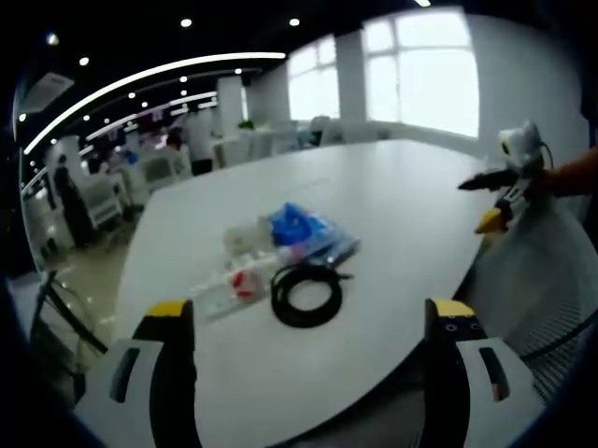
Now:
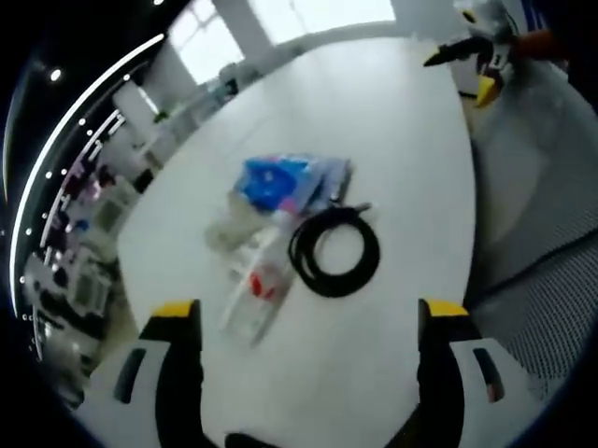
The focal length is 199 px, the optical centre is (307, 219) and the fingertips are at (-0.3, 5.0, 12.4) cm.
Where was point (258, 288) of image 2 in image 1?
[238, 284]
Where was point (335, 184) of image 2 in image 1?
[337, 252]
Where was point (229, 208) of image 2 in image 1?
[256, 227]
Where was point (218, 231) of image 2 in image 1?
[237, 235]
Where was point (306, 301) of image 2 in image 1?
[264, 314]
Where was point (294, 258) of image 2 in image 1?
[275, 285]
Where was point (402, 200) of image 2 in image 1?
[379, 286]
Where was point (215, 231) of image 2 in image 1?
[235, 233]
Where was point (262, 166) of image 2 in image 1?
[295, 213]
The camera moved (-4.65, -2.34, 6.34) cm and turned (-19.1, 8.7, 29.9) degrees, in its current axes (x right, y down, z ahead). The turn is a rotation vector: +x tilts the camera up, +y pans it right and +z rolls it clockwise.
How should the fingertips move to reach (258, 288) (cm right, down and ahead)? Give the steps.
Match in image 1: (238, 284)
Lens distortion: too large to triangulate
Estimated depth ≈ 20.4 cm
Right of the camera ≈ -5.4 cm
Down from the camera ≈ 7.6 cm
From the fingertips = (right, down, depth) - fingertips = (-5.4, 7.6, 20.4) - (-0.3, 5.0, 12.4) = (-5.1, 2.6, 8.0) cm
Between the fingers? no
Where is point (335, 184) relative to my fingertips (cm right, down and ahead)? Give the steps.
Match in image 1: (337, 252)
Lens distortion: small
With the camera's turn undone = (337, 252) rotated by (19.1, -8.7, -29.9) degrees = (303, 176)
Shift in x = 303 - 335 = -32 px
Pixels from centre = 303 - 307 = -4 px
Depth = (focal length * move right - pixels from centre * move ahead) / shift = (199 * (-4.65) - (-4) * 6.34) / (-32) = (-925.35 - (-25.36)) / (-32) = -899.99 / (-32) = 28.1 cm
Right of the camera ≈ 4.1 cm
Down from the camera ≈ -5.1 cm
From the fingertips = (right, down, depth) - fingertips = (4.1, -5.1, 28.1) - (-0.3, 5.0, 12.4) = (4.4, -10.1, 15.7) cm
Between the fingers? no
